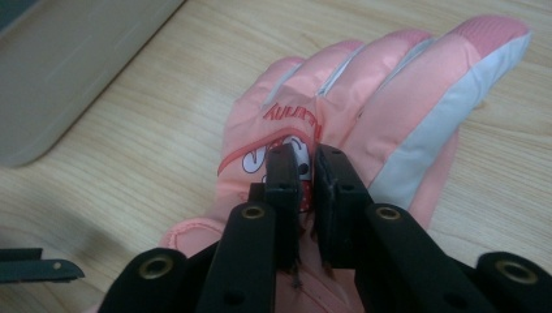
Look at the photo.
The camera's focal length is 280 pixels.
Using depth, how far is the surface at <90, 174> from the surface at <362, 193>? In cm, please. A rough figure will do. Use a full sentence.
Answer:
The straight-line distance between the surface at <90, 174> and the surface at <362, 193> is 18cm.
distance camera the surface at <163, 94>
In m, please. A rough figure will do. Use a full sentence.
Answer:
The surface at <163, 94> appears at a camera distance of 0.21m.
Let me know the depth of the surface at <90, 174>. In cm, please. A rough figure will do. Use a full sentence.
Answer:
Looking through the camera, the surface at <90, 174> is about 18cm away.
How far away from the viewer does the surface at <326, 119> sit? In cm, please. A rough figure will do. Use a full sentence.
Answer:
The estimated depth of the surface at <326, 119> from the camera is 12cm.
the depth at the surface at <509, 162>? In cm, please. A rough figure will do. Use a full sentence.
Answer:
The z-distance from the camera to the surface at <509, 162> is 18cm.
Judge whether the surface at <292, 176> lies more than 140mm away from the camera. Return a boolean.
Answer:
False
